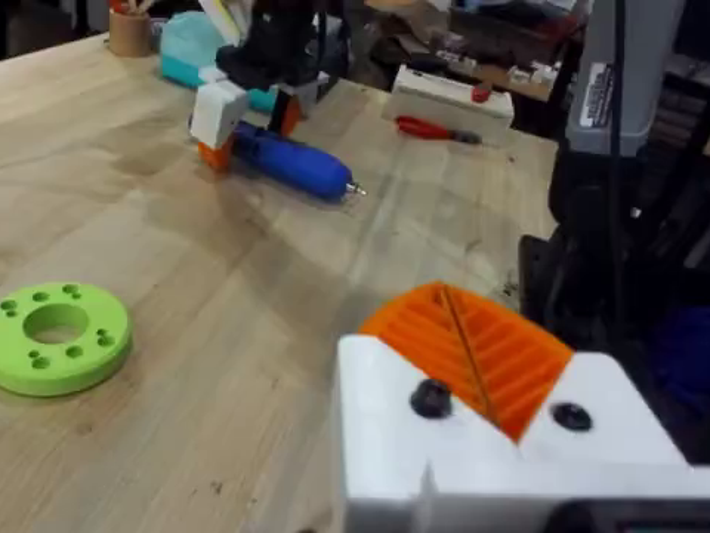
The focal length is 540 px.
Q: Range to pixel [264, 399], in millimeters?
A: 333 mm
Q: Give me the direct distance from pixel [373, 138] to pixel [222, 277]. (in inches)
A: 15.0 in
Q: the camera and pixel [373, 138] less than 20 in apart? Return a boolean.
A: false
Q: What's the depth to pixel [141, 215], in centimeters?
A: 45.1 cm
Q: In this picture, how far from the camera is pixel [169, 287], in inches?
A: 15.3 in
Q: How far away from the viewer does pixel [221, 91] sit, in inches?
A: 19.3 in
